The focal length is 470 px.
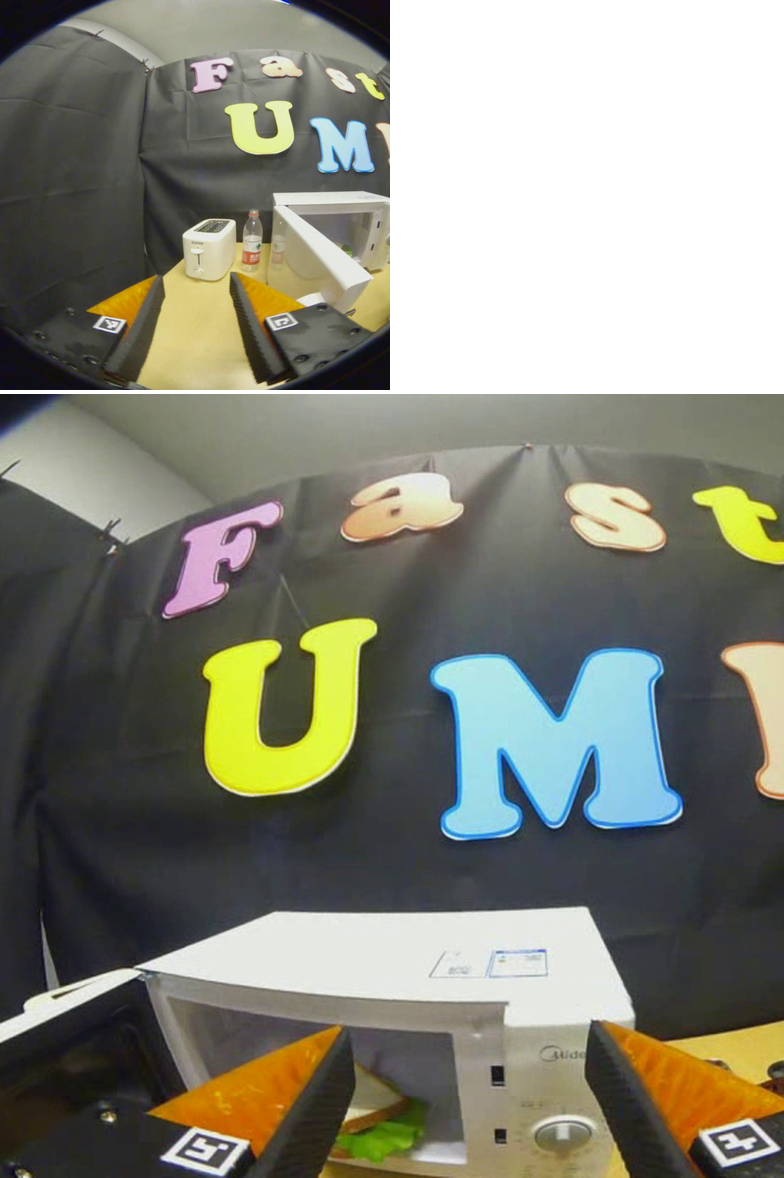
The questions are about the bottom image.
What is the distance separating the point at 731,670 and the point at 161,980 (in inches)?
33.86

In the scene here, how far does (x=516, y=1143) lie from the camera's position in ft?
0.700

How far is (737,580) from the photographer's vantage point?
22.80 inches

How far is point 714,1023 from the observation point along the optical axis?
0.457 m

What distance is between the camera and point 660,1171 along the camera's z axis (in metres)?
0.048

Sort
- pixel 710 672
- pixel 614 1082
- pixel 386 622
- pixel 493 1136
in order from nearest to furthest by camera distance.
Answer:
1. pixel 614 1082
2. pixel 493 1136
3. pixel 710 672
4. pixel 386 622

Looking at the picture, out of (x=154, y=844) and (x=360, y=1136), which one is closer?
(x=360, y=1136)

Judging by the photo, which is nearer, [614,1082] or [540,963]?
[614,1082]

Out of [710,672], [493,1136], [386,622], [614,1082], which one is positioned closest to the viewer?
[614,1082]

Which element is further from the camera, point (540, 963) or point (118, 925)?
point (118, 925)

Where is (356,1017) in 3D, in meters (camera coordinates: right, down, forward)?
(-0.030, 0.174, 0.273)

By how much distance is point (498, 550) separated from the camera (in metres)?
0.702

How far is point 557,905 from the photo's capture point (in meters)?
0.578

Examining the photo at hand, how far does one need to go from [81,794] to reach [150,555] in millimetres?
698

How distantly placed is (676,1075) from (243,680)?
0.815 meters

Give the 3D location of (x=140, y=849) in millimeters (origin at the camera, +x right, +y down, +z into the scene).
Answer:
(-474, 115, 763)

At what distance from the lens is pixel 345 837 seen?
67.3 cm

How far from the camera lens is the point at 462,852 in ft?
2.055

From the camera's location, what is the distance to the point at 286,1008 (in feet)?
0.947

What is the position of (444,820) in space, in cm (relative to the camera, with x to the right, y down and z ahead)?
(7.4, 5.5, 64.0)

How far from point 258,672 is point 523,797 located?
0.501 metres

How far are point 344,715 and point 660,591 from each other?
0.573 m

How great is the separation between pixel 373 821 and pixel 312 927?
22.5 centimetres
